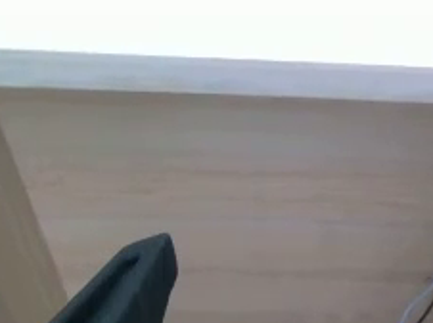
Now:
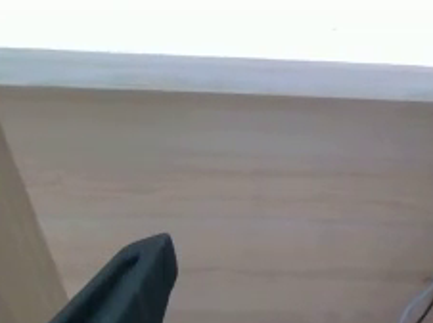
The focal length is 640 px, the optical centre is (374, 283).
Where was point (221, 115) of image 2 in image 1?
[221, 116]
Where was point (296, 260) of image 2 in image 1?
[296, 261]
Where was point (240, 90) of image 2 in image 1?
[238, 91]
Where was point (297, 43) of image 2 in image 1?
[296, 44]
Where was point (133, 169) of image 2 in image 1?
[133, 169]
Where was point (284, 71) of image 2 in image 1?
[282, 72]
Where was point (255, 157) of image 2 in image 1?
[255, 158]
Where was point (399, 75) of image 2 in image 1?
[397, 76]
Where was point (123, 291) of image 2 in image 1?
on the gripper
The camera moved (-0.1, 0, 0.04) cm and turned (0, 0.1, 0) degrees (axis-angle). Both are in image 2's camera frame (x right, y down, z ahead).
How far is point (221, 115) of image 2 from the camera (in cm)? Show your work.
In image 1: (221, 116)
Lens distortion: small
Without the rotation = (221, 116) rotated by (0, -0.1, 0) degrees = (220, 116)
Disparity in x = 220 - 221 = -1 px, too small to triangulate
Depth ≈ 82.2 cm
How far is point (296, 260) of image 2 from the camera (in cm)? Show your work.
In image 1: (296, 261)
Lens distortion: small
Without the rotation = (296, 261) rotated by (0, -0.1, 0) degrees = (295, 261)
Disparity in x = 295 - 296 = -1 px, too small to triangulate
Depth ≈ 102.1 cm
